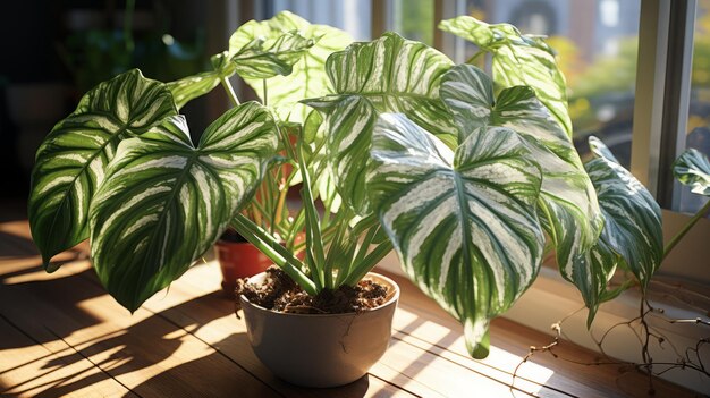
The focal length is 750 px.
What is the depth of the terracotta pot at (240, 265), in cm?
160.8
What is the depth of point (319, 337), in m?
1.107
